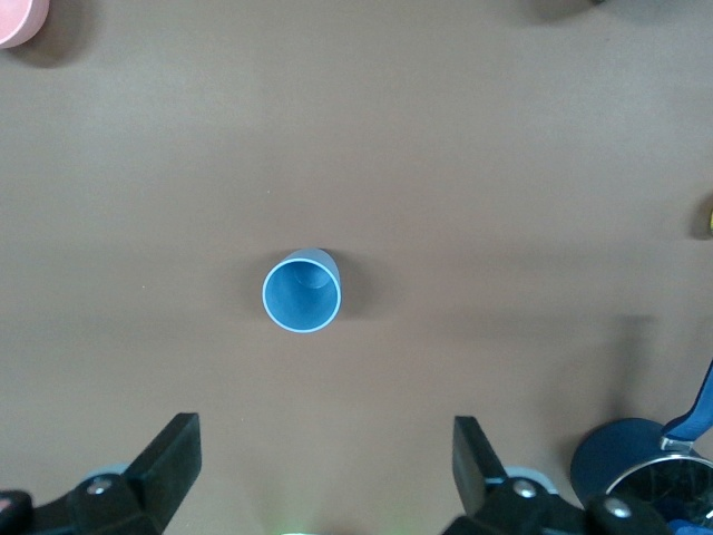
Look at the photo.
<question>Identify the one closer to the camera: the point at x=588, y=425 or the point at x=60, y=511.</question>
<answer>The point at x=60, y=511</answer>
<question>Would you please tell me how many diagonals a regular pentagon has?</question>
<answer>Five diagonals</answer>
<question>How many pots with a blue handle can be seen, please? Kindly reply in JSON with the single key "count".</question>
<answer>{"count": 1}</answer>
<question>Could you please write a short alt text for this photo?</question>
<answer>A robot gripper's view looking down at a plain grey surface with a few pieces of kitchenware on it.</answer>
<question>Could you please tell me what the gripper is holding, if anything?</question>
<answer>The gripper's jaws are open and don't appear to be holding anything.</answer>
